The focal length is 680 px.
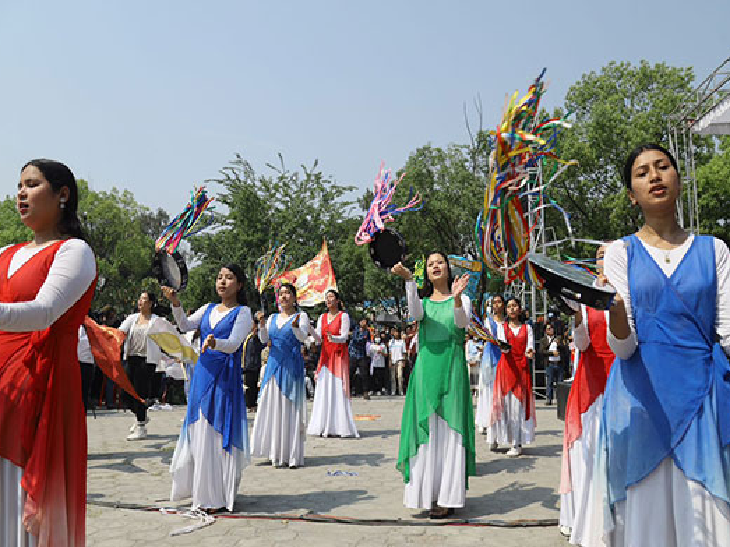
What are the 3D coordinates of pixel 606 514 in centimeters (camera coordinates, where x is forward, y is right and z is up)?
(273, 98, -98)

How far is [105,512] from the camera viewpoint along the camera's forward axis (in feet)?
18.9

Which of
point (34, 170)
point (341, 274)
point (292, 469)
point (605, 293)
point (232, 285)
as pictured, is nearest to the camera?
point (605, 293)

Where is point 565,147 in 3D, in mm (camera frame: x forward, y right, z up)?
(27997, 8364, 5254)

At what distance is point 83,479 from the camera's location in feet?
9.64

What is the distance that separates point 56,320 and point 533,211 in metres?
2.37

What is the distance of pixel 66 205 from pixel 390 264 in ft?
10.0

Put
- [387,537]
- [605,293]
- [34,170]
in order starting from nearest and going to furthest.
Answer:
[605,293], [34,170], [387,537]

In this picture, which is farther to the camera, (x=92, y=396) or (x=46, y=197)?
(x=92, y=396)

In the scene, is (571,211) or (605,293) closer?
(605,293)

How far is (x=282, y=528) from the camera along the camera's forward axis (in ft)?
17.3

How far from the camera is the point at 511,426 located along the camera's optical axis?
914 centimetres

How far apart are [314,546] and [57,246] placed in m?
2.99

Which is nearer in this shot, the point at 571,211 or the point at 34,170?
the point at 34,170

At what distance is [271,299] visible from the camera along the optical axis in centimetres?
2752

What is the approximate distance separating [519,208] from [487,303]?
25.6 feet

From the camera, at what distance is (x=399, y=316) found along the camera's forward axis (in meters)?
34.9

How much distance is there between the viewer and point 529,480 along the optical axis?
7268 mm

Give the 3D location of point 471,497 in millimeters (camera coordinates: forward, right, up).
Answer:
(6479, 1017, -2145)

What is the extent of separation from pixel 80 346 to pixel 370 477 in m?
4.41

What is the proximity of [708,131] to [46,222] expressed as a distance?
53.0 ft

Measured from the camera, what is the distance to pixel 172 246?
574 centimetres

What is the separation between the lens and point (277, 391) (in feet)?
27.7
